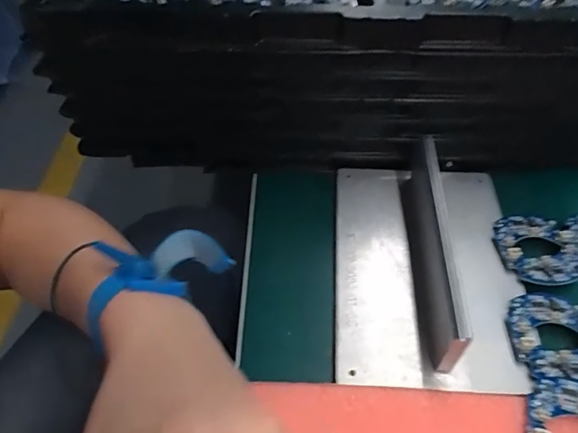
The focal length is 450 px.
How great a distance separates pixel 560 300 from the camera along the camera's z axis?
0.315 meters

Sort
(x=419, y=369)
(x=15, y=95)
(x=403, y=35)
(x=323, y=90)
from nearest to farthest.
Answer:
1. (x=419, y=369)
2. (x=403, y=35)
3. (x=323, y=90)
4. (x=15, y=95)

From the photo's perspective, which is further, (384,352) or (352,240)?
(352,240)

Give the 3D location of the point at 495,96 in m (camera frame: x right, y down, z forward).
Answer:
(0.170, -0.098, 0.355)

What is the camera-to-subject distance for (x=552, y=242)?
1.162ft

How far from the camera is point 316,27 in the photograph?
325 millimetres

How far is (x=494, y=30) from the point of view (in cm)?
31.4

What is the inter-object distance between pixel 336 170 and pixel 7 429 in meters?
0.328

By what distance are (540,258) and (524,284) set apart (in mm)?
26

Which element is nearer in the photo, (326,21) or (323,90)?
(326,21)

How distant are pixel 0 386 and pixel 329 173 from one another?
313mm

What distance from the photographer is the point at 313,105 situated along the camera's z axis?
1.211ft

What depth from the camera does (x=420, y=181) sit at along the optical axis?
385mm

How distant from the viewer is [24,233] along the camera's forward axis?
311mm

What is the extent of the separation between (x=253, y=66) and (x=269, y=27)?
33 mm

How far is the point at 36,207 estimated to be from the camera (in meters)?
0.319

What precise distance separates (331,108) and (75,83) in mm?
205

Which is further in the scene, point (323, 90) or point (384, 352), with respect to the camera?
point (323, 90)

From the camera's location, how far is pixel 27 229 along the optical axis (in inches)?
12.27

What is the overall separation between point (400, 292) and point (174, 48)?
0.248m

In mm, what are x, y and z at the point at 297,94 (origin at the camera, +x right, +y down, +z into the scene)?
(8, -99, 361)

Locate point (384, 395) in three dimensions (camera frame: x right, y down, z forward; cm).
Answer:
(6.0, 11.2, 27.4)

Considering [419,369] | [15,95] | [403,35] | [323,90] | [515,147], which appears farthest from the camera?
[15,95]
